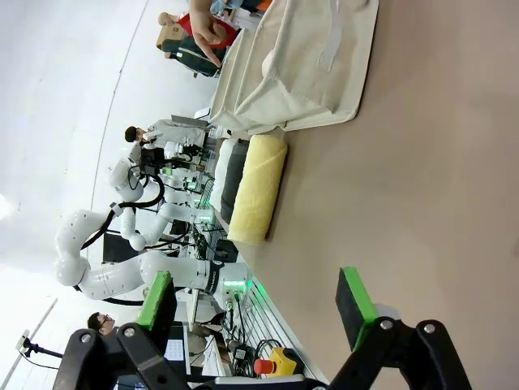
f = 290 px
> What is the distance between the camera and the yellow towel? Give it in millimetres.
Roughly 556mm from the viewpoint.
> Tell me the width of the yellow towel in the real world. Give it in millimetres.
My estimate is 74mm.
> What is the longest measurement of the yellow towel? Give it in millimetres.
It's about 209mm long.
